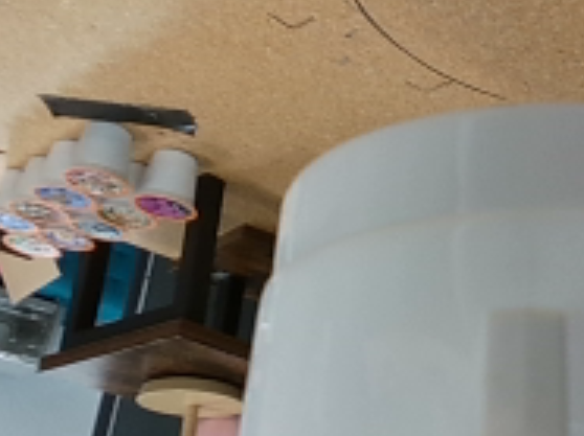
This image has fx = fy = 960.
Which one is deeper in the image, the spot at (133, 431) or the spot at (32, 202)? The spot at (133, 431)
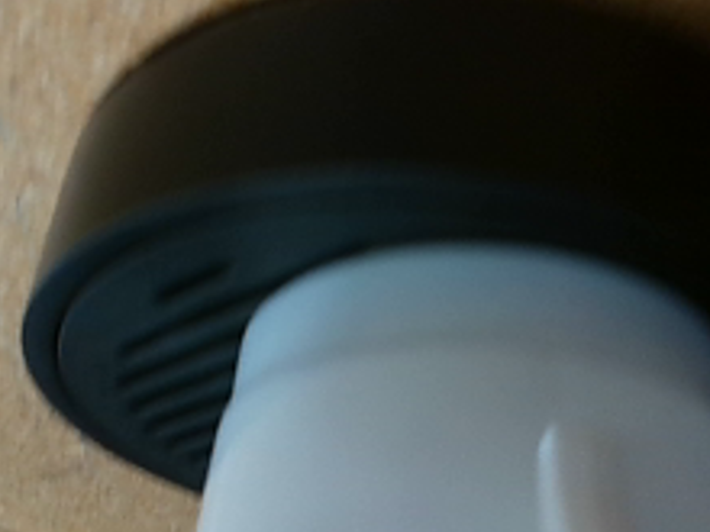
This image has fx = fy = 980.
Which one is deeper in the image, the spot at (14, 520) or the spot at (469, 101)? The spot at (14, 520)
